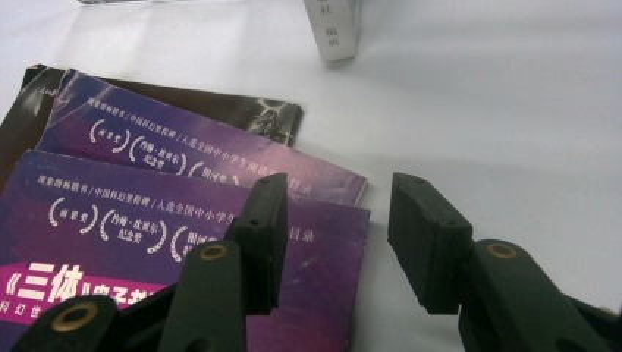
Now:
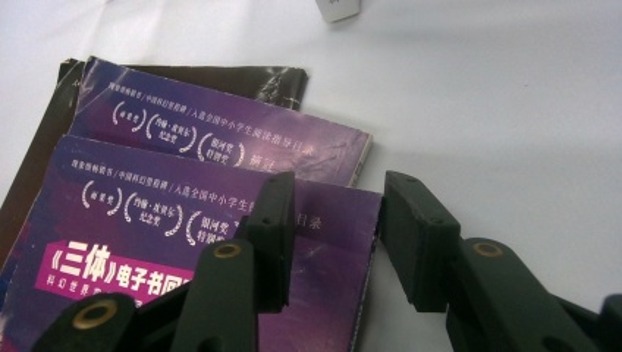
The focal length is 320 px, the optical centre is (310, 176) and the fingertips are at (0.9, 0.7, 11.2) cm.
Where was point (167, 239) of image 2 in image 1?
[150, 256]
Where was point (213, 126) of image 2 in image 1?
[205, 155]
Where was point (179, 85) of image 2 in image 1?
[168, 109]
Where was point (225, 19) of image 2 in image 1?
[216, 44]
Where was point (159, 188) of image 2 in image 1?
[140, 204]
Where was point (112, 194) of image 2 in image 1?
[86, 211]
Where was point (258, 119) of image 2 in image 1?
[253, 153]
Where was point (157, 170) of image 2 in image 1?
[138, 186]
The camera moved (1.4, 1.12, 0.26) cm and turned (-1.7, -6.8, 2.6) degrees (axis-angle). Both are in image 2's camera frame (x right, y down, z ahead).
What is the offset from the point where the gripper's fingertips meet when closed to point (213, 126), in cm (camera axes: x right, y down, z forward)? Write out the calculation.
Match in image 1: (205, 155)
Lens distortion: small
With the camera's turn undone = (205, 155) rotated by (1.7, 6.8, -2.6) degrees = (244, 150)
Disparity in x = 244 - 213 = 31 px
Pixels from centre = 244 - 310 = -66 px
Depth = (focal length * move right - pixels from centre * move ahead) / disparity = (320 * 1.4 - (-66) * 0.26) / 31 = (448 - (-17.16)) / 31 = 465.16 / 31 = 15.0 cm
Right of the camera = (x - centre x) * depth / focal length = (213 - 310) * 15.0 / 320 = -4.5 cm
Down from the camera = (y - centre y) * depth / focal length = (126 - 176) * 15.0 / 320 = -2.3 cm
Offset = (right, down, depth) - fingertips = (-4.5, -2.3, 15.0) - (0.9, 0.7, 11.2) = (-5.4, -3.0, 3.8) cm
Between the fingers? no
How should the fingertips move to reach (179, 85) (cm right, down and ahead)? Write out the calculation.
Match in image 1: (168, 109)
Lens distortion: small
With the camera's turn undone = (168, 109) rotated by (1.7, 6.8, -2.6) degrees = (208, 108)
Disparity in x = 208 - 179 = 29 px
Pixels from centre = 208 - 310 = -102 px
Depth = (focal length * move right - pixels from centre * move ahead) / disparity = (320 * 1.4 - (-102) * 0.26) / 29 = (448 - (-26.52)) / 29 = 474.52 / 29 = 16.4 cm
Right of the camera = (x - centre x) * depth / focal length = (179 - 310) * 16.4 / 320 = -6.7 cm
Down from the camera = (y - centre y) * depth / focal length = (85 - 176) * 16.4 / 320 = -4.7 cm
Offset = (right, down, depth) - fingertips = (-6.7, -4.7, 16.4) - (0.9, 0.7, 11.2) = (-7.6, -5.4, 5.2) cm
Between the fingers? no
